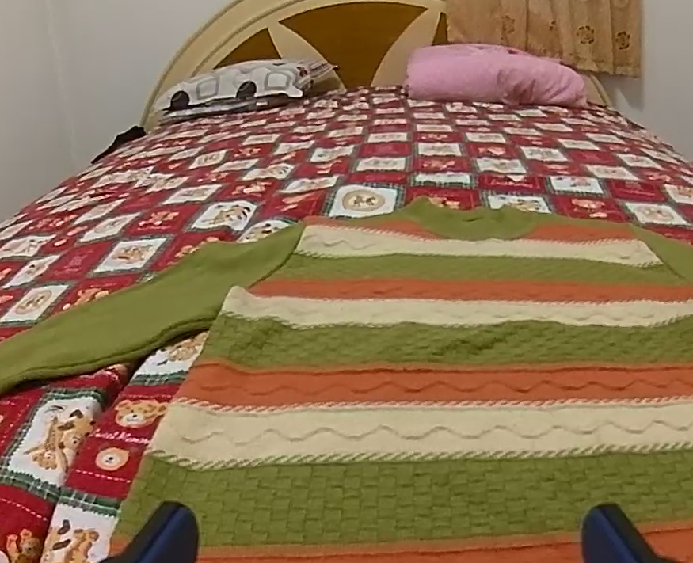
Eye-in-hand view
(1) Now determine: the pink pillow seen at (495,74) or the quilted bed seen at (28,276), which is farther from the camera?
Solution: My answer is the pink pillow.
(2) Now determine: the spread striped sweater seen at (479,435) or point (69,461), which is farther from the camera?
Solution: My answer is point (69,461).
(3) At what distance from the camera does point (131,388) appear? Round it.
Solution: Looks like 31 centimeters.
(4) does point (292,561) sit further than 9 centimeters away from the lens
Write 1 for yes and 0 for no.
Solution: 1
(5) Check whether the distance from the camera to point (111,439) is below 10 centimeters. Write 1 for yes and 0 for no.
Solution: 0
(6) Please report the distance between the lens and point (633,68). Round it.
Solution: It's roughly 157 centimeters from the lens.
